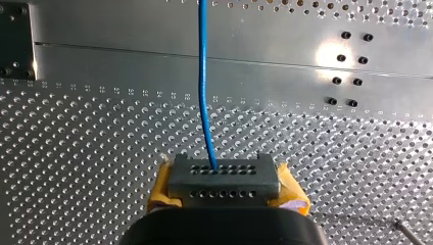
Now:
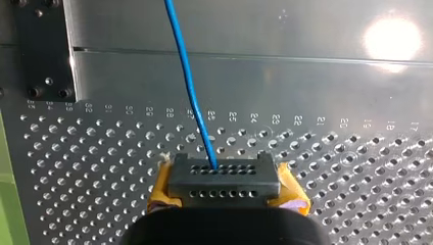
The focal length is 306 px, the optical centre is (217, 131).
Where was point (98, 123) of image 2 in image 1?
[51, 95]
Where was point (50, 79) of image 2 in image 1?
[17, 63]
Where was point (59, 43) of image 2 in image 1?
[25, 39]
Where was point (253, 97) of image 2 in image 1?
[159, 80]
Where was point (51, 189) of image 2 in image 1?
[13, 145]
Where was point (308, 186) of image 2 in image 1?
[198, 141]
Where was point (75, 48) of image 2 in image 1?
[36, 43]
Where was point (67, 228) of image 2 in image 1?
[24, 177]
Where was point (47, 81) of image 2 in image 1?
[14, 64]
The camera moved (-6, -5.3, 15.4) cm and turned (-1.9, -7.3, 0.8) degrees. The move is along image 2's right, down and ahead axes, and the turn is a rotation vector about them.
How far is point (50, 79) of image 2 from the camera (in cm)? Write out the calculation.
Same point in image 1: (17, 63)
Lens distortion: small
Without the rotation = (17, 63) rotated by (1.9, 7.3, -0.8) degrees = (66, 60)
Parallax in y = 60 − 79 = -19 px
Pixels from centre = 60 − 131 = -71 px
Depth = (focal length × move down − pixels from centre × move ahead) / parallax = (306 × (-5.3) − (-71) × 15.4) / (-19) = (-1621.8 − (-1093.4)) / (-19) = -528.4 / (-19) = 27.8 cm
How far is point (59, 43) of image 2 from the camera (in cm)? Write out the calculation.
Same point in image 1: (25, 39)
Lens distortion: small
Without the rotation = (25, 39) rotated by (1.9, 7.3, -0.8) degrees = (73, 37)
Parallax in x = 73 − 59 = 14 px
Pixels from centre = 73 − 217 = -144 px
Depth = (focal length × move right − pixels from centre × move ahead) / parallax = (306 × (-6) − (-144) × 15.4) / 14 = (-1836 − (-2217.6)) / 14 = 381.6 / 14 = 27.3 cm
